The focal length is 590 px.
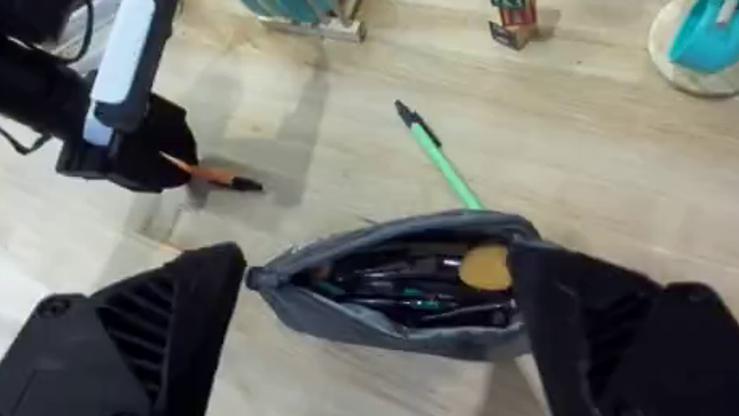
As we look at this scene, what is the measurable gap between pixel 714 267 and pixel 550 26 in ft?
0.824

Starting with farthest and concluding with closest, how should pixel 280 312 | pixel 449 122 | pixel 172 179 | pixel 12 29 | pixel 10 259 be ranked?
pixel 10 259, pixel 172 179, pixel 449 122, pixel 280 312, pixel 12 29

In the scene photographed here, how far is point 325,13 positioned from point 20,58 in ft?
0.946

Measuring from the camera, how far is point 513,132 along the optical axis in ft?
1.685

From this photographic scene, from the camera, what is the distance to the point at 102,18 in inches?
28.41

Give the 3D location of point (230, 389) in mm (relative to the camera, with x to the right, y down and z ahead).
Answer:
(-124, 163, 526)

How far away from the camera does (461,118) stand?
53.5cm

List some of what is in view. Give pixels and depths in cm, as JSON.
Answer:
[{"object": "small block", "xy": [510, 0], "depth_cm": 47.9}, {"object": "round stand", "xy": [720, 82], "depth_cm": 45.7}, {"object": "bag", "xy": [404, 294], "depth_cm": 46.7}]

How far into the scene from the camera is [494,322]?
43.2cm

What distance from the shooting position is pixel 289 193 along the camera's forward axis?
0.573 meters

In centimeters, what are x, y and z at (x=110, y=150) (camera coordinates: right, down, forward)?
(-21.9, -4.9, 49.8)

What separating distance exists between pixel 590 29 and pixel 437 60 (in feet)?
0.453

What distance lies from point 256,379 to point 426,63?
0.335m

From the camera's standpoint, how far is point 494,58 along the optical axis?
0.544 meters

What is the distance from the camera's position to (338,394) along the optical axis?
490 mm

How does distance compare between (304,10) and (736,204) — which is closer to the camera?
(736,204)

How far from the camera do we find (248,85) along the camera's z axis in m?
0.639

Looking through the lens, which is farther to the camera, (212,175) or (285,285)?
(212,175)
